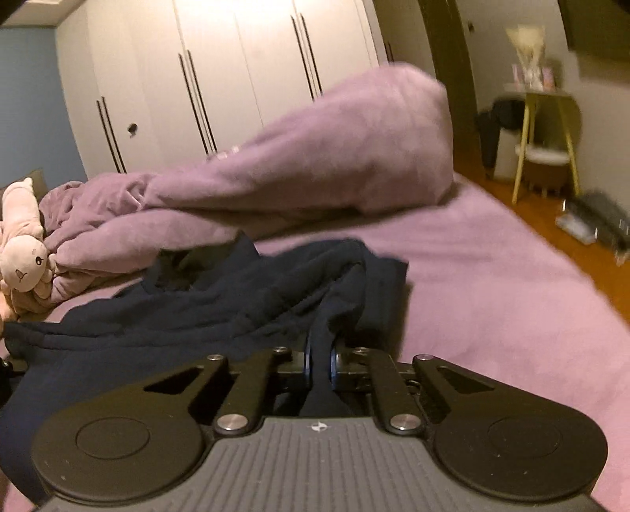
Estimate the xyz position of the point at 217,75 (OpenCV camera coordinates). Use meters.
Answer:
(-0.687, -1.292, 1.585)

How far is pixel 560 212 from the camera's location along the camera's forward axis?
1259 mm

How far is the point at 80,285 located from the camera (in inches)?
22.47

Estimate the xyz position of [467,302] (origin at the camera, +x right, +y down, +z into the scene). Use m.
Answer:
(0.149, 0.035, 0.266)

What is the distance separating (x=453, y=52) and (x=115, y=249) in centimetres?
337.1

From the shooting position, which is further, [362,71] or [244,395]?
[362,71]

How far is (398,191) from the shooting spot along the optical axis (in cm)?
44.3

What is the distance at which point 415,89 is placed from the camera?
16.79 inches

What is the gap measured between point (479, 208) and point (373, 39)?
1.752 meters

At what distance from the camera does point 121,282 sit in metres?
0.555

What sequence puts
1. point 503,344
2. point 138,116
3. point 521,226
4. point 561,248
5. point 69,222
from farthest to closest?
point 138,116 → point 561,248 → point 69,222 → point 521,226 → point 503,344

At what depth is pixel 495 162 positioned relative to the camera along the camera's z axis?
5.590 ft

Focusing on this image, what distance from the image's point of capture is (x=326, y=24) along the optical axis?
1.422 metres

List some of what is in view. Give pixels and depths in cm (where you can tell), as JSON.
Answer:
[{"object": "plush toy", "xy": [24, 244]}, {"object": "wooden floor", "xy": [571, 244], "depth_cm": 102.2}, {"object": "sheet", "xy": [491, 295], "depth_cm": 26.4}, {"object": "yellow-legged side table", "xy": [536, 95], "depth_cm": 115.3}, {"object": "rumpled purple blanket", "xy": [315, 165], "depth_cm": 43.4}]

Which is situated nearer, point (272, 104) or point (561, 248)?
point (561, 248)

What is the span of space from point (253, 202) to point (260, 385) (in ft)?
1.483

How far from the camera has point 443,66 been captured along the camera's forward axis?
2554mm

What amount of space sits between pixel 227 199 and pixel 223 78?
166.9 centimetres
